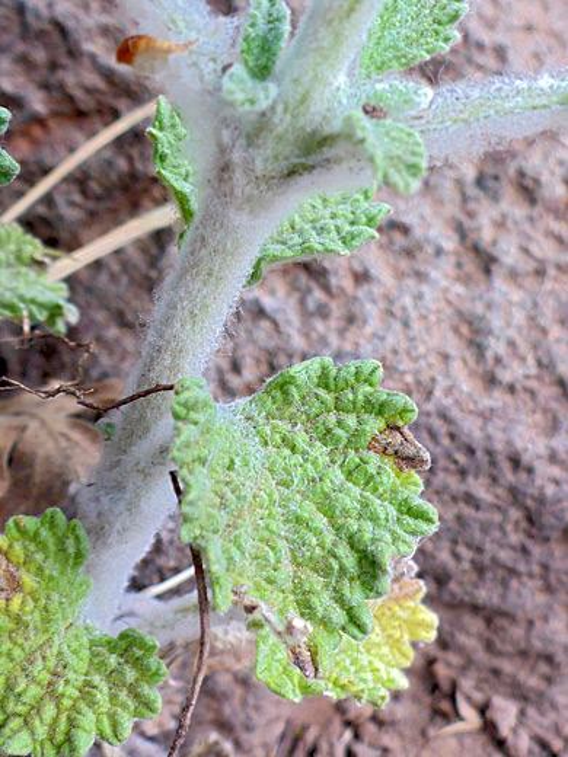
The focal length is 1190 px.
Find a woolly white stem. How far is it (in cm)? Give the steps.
Location: (171, 358)
Edges: (88, 616), (258, 184)
Apparent size = sqrt((258 - 88)^2 + (616 - 184)^2) = 464 px
True size: about 3.9 cm
Depth = focal length * true size / apparent size = 1190 * 3.9 / 464 = 10.0 cm
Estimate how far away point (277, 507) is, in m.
0.098
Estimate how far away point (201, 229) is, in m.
0.095
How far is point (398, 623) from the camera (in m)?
0.128
